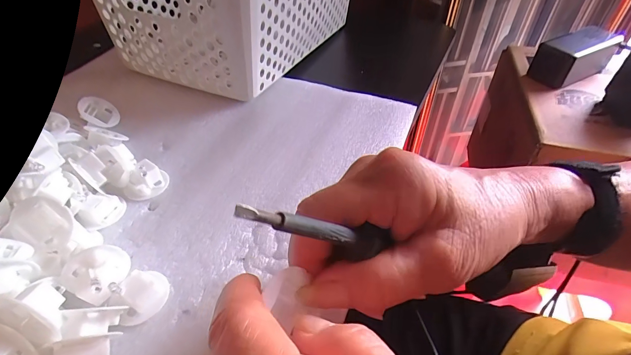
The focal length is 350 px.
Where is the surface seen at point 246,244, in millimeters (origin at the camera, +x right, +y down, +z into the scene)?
(-46, 45, 237)

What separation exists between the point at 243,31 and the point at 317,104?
0.10 meters

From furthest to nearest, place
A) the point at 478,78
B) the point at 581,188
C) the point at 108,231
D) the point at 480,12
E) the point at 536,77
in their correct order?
the point at 478,78, the point at 480,12, the point at 536,77, the point at 108,231, the point at 581,188

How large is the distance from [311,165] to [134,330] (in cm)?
16.8

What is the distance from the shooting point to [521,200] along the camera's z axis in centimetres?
16.8

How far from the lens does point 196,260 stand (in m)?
0.23

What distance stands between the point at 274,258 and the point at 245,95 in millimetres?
188

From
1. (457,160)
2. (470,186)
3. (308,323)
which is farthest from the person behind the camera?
(457,160)

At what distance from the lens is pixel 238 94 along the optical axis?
13.94 inches

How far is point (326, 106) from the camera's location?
35.5 centimetres

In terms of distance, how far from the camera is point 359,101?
0.36 metres

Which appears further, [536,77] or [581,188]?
[536,77]

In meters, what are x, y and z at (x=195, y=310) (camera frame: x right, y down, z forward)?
(-0.069, 0.077, 0.202)

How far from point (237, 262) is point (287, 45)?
0.808 ft

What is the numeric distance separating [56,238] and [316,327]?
0.17 m

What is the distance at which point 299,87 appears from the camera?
38.8 centimetres

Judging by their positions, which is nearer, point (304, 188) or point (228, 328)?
point (228, 328)

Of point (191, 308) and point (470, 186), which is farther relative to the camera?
point (191, 308)

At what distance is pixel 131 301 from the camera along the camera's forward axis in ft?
0.62

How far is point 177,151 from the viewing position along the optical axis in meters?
0.30

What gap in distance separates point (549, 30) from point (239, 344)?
2.853 feet

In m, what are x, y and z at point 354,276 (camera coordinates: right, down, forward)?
(0.016, 0.040, 0.143)

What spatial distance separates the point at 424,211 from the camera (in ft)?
0.47
